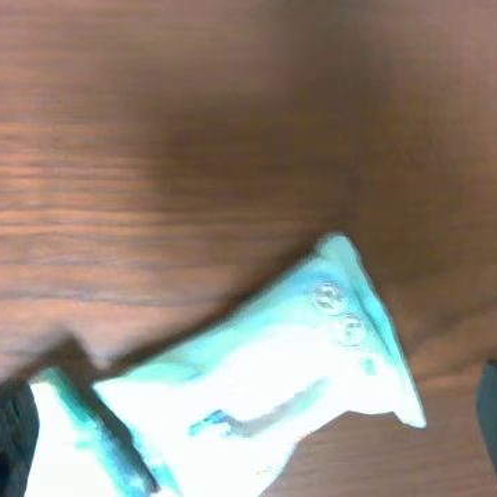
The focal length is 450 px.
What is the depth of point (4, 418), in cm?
8.4
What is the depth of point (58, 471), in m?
0.172
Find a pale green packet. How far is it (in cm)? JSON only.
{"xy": [297, 363], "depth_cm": 16.9}
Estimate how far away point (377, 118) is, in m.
0.215
